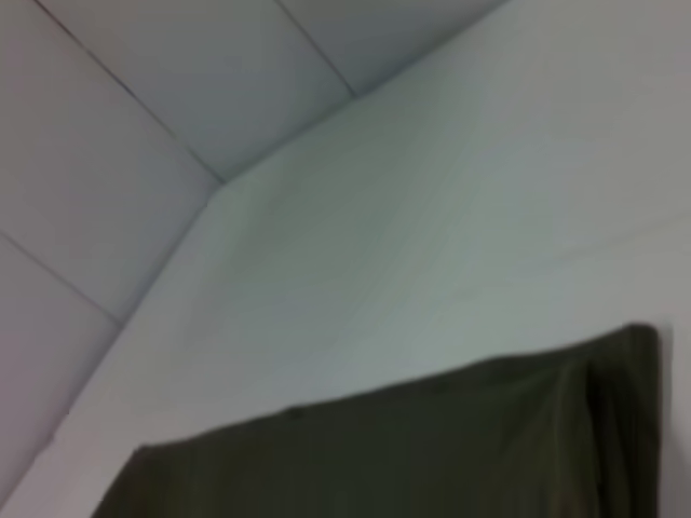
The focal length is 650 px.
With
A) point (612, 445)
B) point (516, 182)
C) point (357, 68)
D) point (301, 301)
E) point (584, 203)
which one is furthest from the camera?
point (357, 68)

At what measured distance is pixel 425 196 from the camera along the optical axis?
2.123ft

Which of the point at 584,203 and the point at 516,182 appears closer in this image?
the point at 584,203

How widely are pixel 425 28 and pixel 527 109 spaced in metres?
0.422

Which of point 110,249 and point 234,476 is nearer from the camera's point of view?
point 234,476

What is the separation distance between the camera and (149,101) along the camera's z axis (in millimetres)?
1240

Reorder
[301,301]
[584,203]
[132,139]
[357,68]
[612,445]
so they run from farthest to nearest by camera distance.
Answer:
1. [132,139]
2. [357,68]
3. [301,301]
4. [584,203]
5. [612,445]

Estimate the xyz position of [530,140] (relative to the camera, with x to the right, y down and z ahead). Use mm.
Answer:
(159, -108, 582)

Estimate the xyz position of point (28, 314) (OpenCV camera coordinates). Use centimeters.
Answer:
(-48.9, 7.9, 100.0)

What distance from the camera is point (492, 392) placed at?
0.385 meters

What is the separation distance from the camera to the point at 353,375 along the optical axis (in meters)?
0.506

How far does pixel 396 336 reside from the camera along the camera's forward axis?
0.503m

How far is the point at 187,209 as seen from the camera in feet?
4.193

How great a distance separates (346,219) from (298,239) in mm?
88

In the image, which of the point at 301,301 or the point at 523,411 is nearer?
the point at 523,411

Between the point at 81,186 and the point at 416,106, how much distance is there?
23.95 inches

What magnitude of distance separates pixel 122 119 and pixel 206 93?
0.557ft

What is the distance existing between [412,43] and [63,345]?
718 mm

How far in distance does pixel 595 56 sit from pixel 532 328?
1.095 feet

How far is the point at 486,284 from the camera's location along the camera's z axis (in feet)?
1.549

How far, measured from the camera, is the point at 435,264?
1.771 ft

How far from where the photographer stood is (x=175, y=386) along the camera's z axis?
746mm

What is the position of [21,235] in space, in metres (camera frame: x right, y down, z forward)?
(-0.512, -0.041, 1.025)
